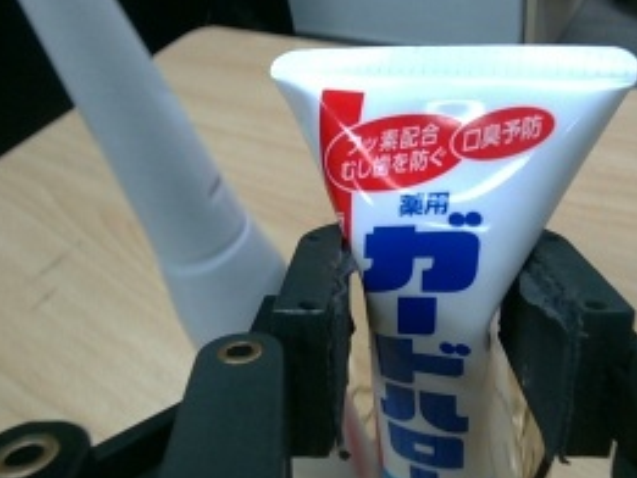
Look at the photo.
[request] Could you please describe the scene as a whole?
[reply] A white tube printed with blue and red Japanese text stands between two black gripper jaws in the foreground. To its left is a smooth, pale object with a long handle-like form. A light wood-grain surface lies beneath them, with dark and grey areas in the background.
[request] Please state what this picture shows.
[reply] The picture shows a white tube with Japanese printing positioned between the black jaws of a gripper, above a light wooden surface.
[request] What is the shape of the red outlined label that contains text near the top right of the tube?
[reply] The label is oval.
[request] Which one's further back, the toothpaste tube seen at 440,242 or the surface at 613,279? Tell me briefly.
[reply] The surface at 613,279, I'd say.
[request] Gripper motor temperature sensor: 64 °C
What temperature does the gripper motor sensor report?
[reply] The gripper motor sensor reports a temperature of 64 °C.
